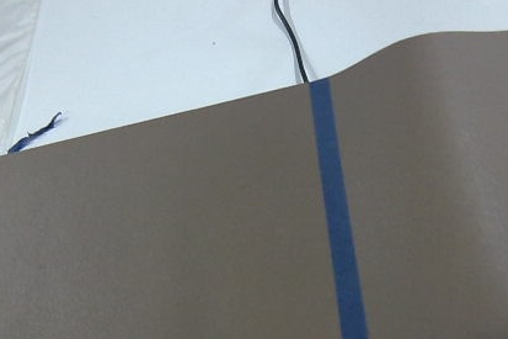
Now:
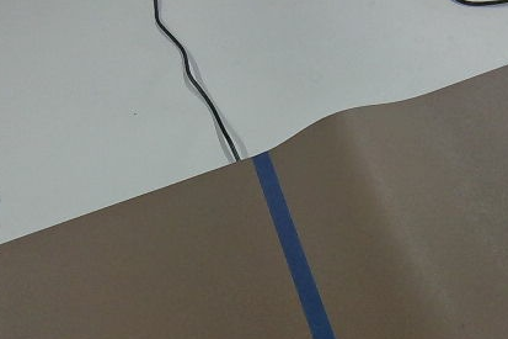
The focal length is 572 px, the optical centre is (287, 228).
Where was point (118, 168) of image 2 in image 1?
[186, 97]
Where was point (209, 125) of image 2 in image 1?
[287, 57]
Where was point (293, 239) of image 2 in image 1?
[337, 178]
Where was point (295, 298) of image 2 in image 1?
[326, 247]
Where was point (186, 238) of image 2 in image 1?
[218, 163]
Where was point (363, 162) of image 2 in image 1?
[440, 97]
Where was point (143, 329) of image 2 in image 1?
[151, 256]
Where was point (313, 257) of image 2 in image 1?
[356, 201]
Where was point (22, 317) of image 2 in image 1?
[35, 224]
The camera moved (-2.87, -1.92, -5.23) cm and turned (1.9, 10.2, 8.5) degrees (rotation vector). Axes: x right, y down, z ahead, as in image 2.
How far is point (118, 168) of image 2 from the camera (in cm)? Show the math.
Match in image 1: (186, 97)
Lens distortion: small
With the camera's turn undone = (186, 97) rotated by (-1.9, -10.2, -8.5) degrees = (60, 135)
Parallax in x = 60 - 118 = -58 px
Pixels from centre = 60 - 287 = -227 px
Depth = (focal length · move right - pixels from centre · move ahead) / parallax = (572 · (-2.87) - (-227) · (-5.23)) / (-58) = (-1641.64 - 1187.21) / (-58) = -2828.85 / (-58) = 48.8 cm
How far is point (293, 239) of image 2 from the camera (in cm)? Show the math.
Match in image 1: (337, 178)
Lens distortion: small
With the camera's turn undone = (337, 178) rotated by (-1.9, -10.2, -8.5) degrees = (229, 198)
Parallax in x = 229 - 293 = -64 px
Pixels from centre = 229 - 287 = -58 px
Depth = (focal length · move right - pixels from centre · move ahead) / parallax = (572 · (-2.87) - (-58) · (-5.23)) / (-64) = (-1641.64 - 303.34) / (-64) = -1944.98 / (-64) = 30.4 cm
